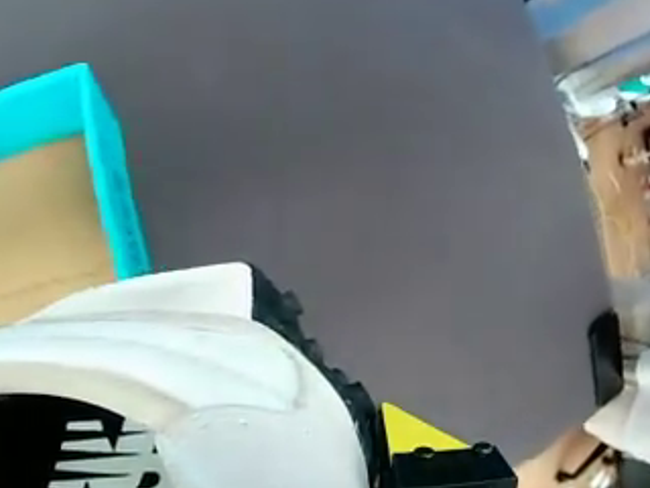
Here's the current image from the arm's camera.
Prompt: If I drew a straight line from point (116, 188) to point (397, 37), how long would it be? Answer in centimetres.
Response: 39.7 centimetres

Prompt: What is the distance between the camera and point (411, 53)? Answer in centimetres.
Response: 52.1 centimetres

Prompt: Which one is closer to the lens, point (630, 7) or point (397, 37), in this image?
Response: Point (397, 37)

Prompt: Is point (415, 7) further away from the camera than point (116, 188)? Return a boolean.
Response: True

